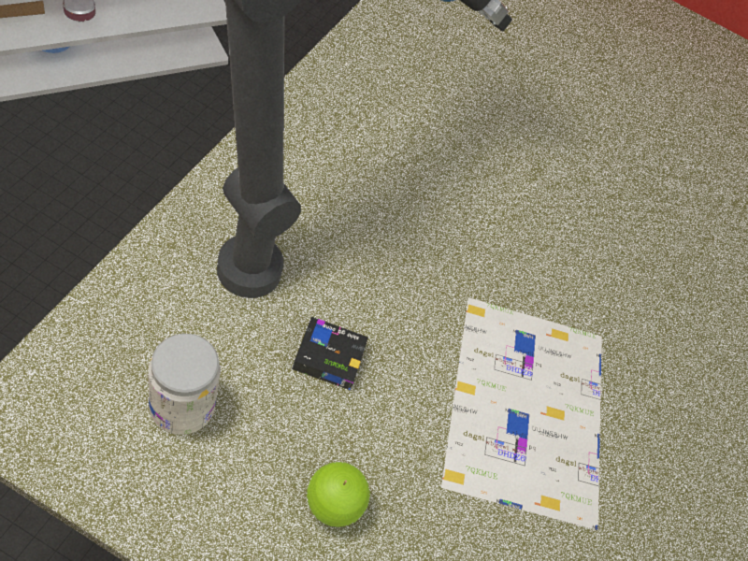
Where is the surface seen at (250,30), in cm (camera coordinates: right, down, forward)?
(-11.0, -22.1, 71.0)

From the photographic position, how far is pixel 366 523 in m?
0.96

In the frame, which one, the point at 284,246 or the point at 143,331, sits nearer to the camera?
the point at 143,331

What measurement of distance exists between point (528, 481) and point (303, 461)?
0.29 meters

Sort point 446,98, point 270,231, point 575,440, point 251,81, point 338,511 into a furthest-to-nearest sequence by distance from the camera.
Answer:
point 446,98 > point 575,440 > point 270,231 > point 338,511 > point 251,81

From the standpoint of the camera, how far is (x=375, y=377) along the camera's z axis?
42.25 inches

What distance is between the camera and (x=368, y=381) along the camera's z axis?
106.8 cm

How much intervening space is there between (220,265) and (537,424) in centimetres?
47.9

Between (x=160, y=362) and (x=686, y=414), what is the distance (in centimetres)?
74.3

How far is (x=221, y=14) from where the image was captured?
239.0 cm

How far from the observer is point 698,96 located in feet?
5.18

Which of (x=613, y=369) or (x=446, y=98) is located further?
(x=446, y=98)

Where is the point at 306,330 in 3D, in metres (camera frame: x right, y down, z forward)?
(-0.089, 0.066, 1.059)

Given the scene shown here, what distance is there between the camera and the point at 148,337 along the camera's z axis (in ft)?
3.38

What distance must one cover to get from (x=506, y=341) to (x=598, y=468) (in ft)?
0.70

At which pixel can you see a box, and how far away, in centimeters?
[330,353], 104.8 centimeters

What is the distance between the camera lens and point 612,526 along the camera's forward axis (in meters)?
1.03

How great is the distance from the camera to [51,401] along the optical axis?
3.137ft
